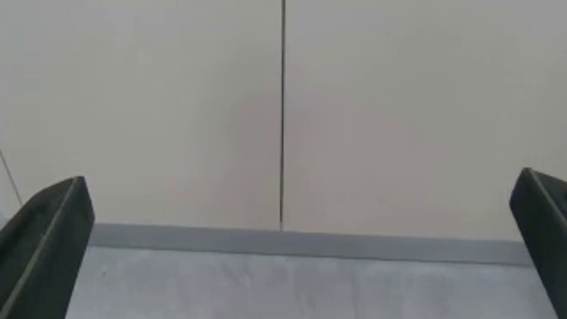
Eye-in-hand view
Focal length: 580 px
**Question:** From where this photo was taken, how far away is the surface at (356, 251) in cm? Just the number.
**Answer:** 100.8

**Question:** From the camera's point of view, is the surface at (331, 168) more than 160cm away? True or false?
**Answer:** False.

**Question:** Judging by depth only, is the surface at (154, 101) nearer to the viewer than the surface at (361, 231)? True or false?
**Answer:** True.

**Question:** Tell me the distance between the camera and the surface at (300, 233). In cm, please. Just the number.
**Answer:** 98.5

